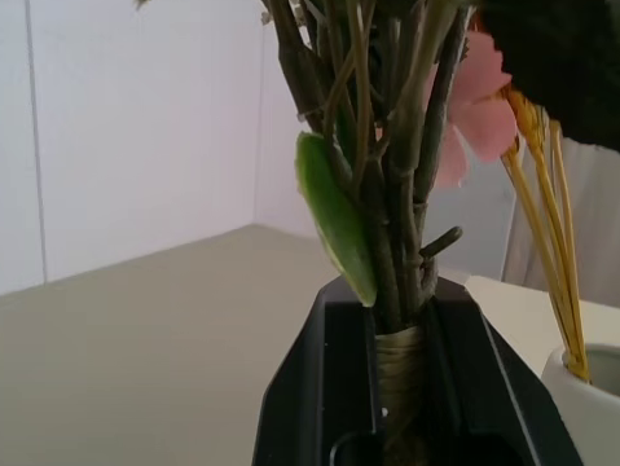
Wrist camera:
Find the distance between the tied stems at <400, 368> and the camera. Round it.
3 inches.
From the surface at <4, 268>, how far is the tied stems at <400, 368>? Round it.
22 inches.
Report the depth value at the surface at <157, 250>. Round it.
29 inches.
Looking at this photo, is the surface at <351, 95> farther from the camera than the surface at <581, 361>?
Nope.
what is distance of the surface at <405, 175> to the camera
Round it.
3 inches.
